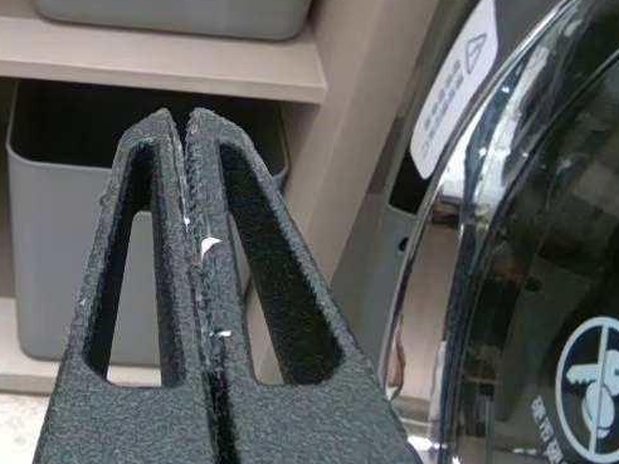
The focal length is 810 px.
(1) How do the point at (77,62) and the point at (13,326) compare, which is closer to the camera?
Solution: the point at (77,62)
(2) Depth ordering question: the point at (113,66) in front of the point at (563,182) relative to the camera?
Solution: no
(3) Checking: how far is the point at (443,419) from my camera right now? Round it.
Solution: approx. 47 cm
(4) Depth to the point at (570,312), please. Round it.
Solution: approx. 38 cm
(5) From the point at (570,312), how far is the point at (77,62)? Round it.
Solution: approx. 44 cm
